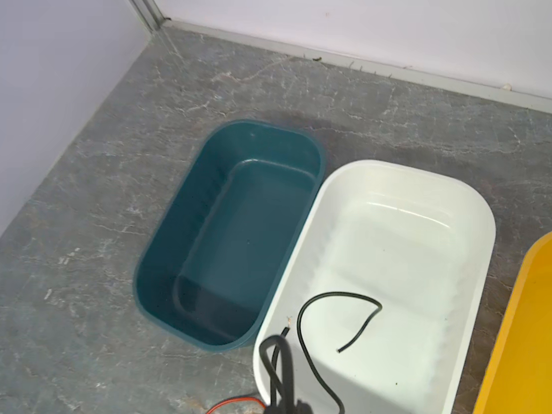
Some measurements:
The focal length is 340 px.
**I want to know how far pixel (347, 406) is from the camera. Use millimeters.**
311 millimetres

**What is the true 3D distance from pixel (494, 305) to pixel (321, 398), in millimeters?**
189 millimetres

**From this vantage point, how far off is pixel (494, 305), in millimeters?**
316 millimetres

